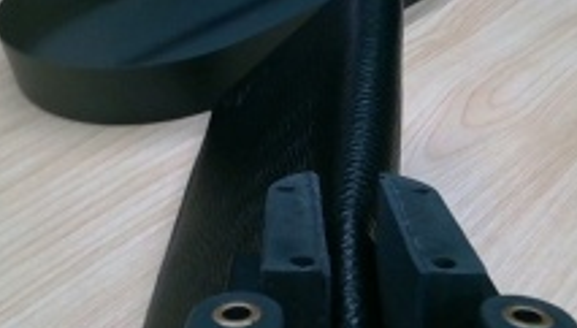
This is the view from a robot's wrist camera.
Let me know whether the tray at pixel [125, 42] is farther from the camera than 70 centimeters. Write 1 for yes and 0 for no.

0

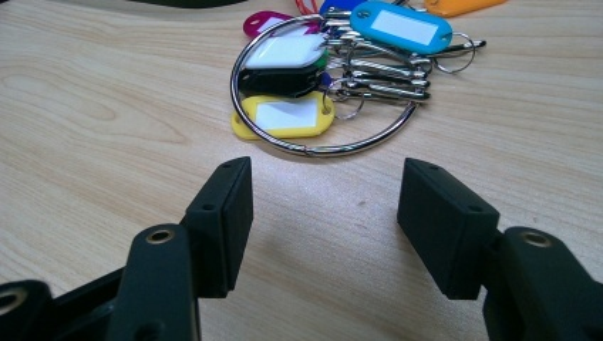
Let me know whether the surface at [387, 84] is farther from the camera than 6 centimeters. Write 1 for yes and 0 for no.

1

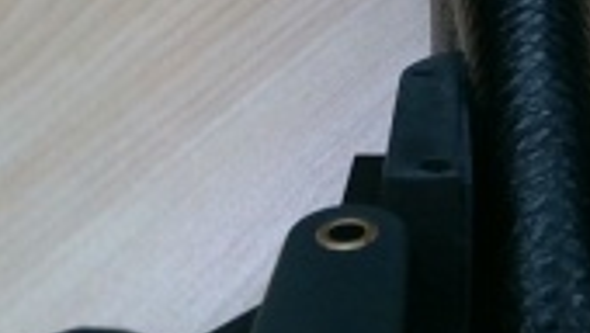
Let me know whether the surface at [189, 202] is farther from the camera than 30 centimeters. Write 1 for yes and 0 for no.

0

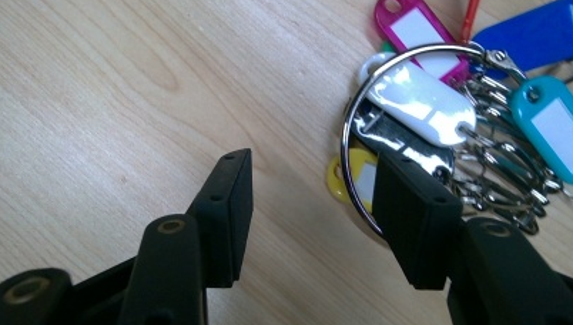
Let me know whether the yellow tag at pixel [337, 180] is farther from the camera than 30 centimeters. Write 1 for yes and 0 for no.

0

